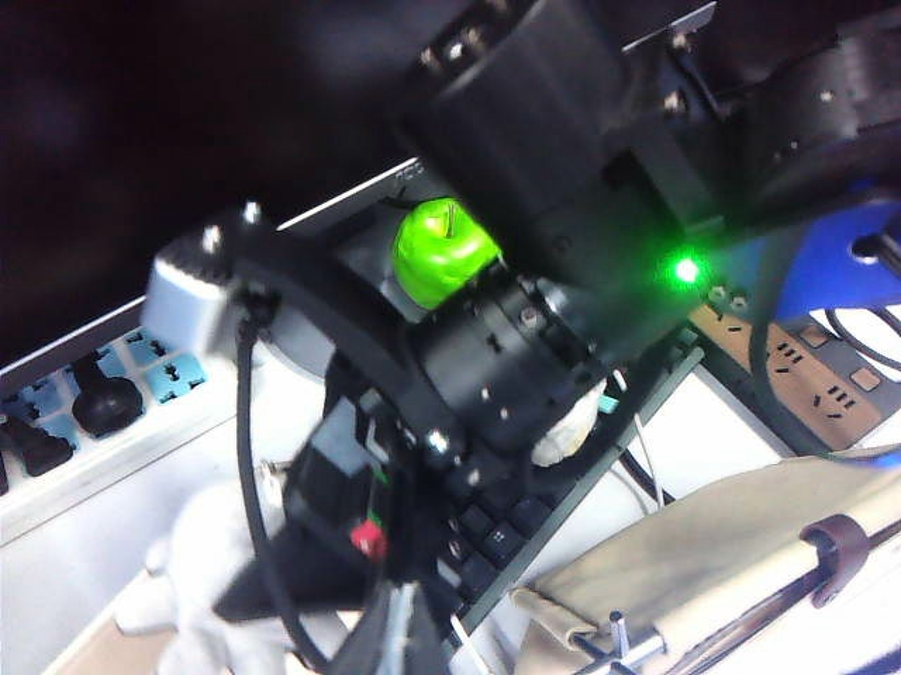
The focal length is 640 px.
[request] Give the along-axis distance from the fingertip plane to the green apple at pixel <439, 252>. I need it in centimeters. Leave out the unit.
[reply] 34.5
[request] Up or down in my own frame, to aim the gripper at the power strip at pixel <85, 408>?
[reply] down
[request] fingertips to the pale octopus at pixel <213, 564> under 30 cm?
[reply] Yes.
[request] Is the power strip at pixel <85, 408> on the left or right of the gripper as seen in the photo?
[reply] left
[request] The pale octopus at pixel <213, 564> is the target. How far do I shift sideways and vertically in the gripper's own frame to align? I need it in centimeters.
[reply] 7.8 to the left; 9.7 down
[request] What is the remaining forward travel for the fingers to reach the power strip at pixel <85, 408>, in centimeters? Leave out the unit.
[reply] 25.5
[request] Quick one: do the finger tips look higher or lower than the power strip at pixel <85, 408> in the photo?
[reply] Lower.
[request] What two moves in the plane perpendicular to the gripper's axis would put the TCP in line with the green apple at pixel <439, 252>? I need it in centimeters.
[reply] 1.0 to the left; 8.0 down
